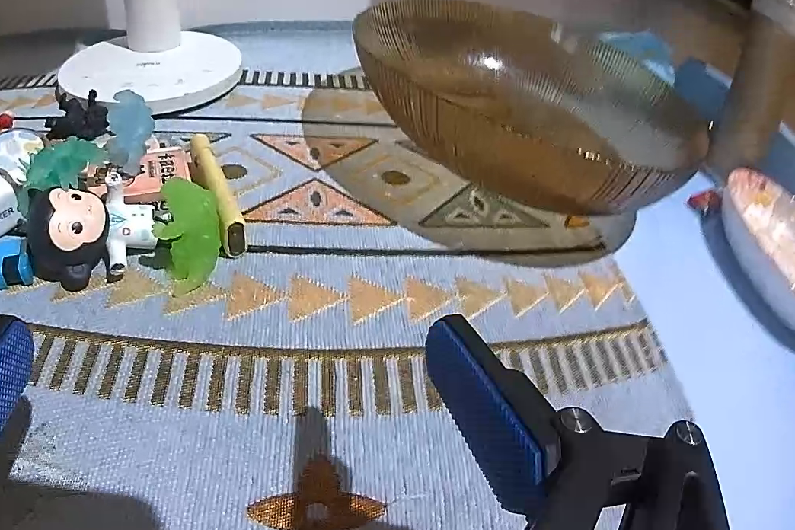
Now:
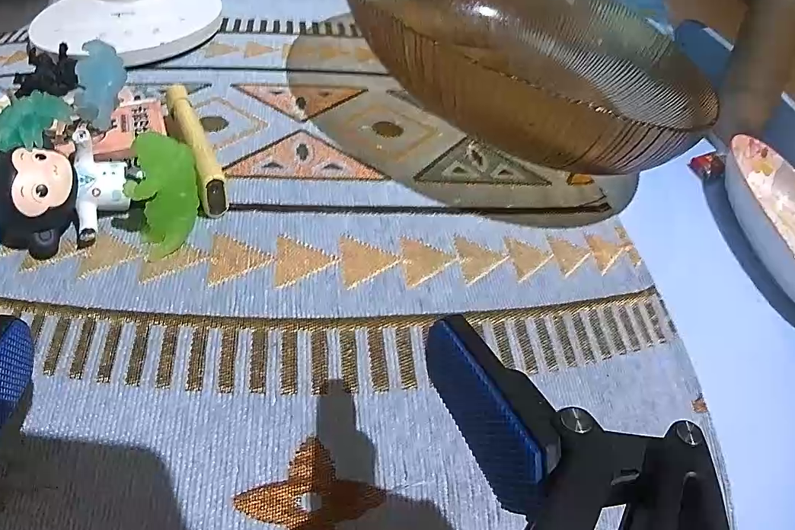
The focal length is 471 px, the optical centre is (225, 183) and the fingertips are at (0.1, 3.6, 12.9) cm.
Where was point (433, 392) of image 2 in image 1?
[432, 415]
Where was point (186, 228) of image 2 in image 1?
[208, 266]
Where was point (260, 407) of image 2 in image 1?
[273, 426]
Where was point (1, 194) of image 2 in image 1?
[38, 229]
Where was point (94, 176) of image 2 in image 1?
[125, 216]
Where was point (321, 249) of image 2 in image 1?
[331, 287]
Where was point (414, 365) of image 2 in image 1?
[415, 391]
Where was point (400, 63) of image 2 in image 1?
[406, 115]
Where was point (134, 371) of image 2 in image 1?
[158, 393]
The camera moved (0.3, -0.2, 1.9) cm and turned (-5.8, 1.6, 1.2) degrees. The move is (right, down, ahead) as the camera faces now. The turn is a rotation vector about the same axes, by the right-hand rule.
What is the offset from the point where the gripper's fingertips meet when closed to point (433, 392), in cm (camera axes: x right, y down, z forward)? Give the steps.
Same point in image 1: (432, 415)
Lens distortion: too large to triangulate
Depth: about 14.0 cm
Right of the camera: about 7.2 cm
Down from the camera: about 7.2 cm
Offset = (right, down, depth) - fingertips = (7.2, 7.2, 14.0) - (0.1, 3.6, 12.9) = (7.1, 3.6, 1.1) cm
Between the fingers? no
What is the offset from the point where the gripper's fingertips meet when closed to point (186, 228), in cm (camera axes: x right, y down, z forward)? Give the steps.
Same point in image 1: (208, 266)
Lens distortion: small
With the camera's turn undone = (208, 266) rotated by (5.8, -1.6, -1.2) degrees = (196, 218)
Shift in x = 196 - 186 = 10 px
Pixels from centre = 196 - 225 = -29 px
Depth = (focal length * move right - pixels from centre * move ahead) / shift = (471 * 0.3 - (-29) * 1.9) / 10 = (141.3 - (-55.1)) / 10 = 196.4 / 10 = 19.6 cm
Right of the camera = (x - centre x) * depth / focal length = (186 - 225) * 19.6 / 471 = -1.6 cm
Down from the camera = (y - centre y) * depth / focal length = (228 - 183) * 19.6 / 471 = 1.9 cm
Offset = (right, down, depth) - fingertips = (-1.6, 1.9, 19.6) - (0.1, 3.6, 12.9) = (-1.7, -1.7, 6.7) cm
Between the fingers? no
